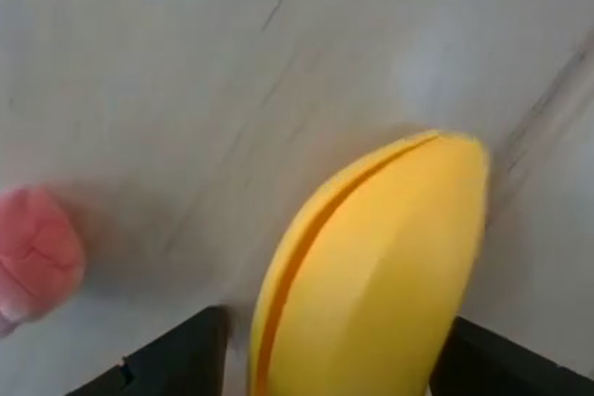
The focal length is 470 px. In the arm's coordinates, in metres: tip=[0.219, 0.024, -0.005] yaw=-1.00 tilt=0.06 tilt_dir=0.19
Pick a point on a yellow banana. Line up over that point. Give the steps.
Yellow banana: pixel (370, 313)
Going straight down, the gripper lands at: (325, 326)
Offset right in the image ≈ 0.004 m
Offset up in the image ≈ 0.017 m
Image right, in the arm's axes = (cos(yaw), sin(yaw)) = (cos(-1.00), sin(-1.00)) = (0.540, -0.841)
Image up, in the arm's axes = (-sin(yaw), cos(yaw)) = (0.841, 0.540)
Move = offset right × image right + offset up × image up = 0.004 × (0.540, -0.841) + 0.017 × (0.841, 0.540) = (0.016, 0.006) m
New position = tip + move = (0.219, 0.024) + (0.016, 0.006) = (0.235, 0.030) m
Distance to move = √(0.016² + 0.006²) = 0.017 m
Lined up before moving (within 0.02 m)? 0.017 < 0.02, so yes
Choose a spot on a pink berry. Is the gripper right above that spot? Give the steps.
Pink berry: pixel (7, 258)
Going straight down, the gripper lands at: (325, 326)
Offset right in the image ≈ -0.059 m
Offset up in the image ≈ 0.024 m
Image right, in the arm's axes = (cos(yaw), sin(yaw)) = (cos(-1.00), sin(-1.00)) = (0.540, -0.841)
Image up, in the arm's axes = (-sin(yaw), cos(yaw)) = (0.841, 0.540)
Move = offset right × image right + offset up × image up = -0.059 × (0.540, -0.841) + 0.024 × (0.841, 0.540) = (-0.012, 0.063) m
New position = tip + move = (0.219, 0.024) + (-0.012, 0.063) = (0.207, 0.087) m
Distance to move = √((-0.012)² + 0.063²) = 0.064 m
Lined up (within 0.02 m)? 0.064 ≥ 0.02, so no
